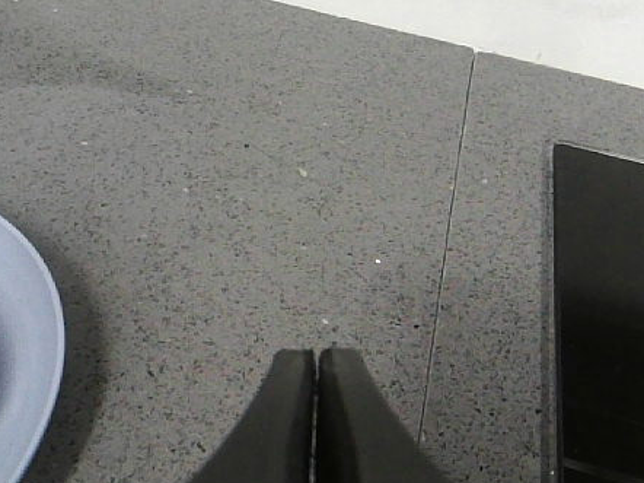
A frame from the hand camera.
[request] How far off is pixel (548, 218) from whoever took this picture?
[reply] Pixel (548, 218) sits about 418 millimetres away.
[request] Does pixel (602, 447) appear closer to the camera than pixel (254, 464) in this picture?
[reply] No.
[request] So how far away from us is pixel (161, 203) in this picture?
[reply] Pixel (161, 203) sits about 384 millimetres away.
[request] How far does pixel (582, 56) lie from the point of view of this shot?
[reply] Pixel (582, 56) sits about 524 millimetres away.
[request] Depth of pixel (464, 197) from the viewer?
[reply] Roughly 422 millimetres from the viewpoint.
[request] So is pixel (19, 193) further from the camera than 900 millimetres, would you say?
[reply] No.
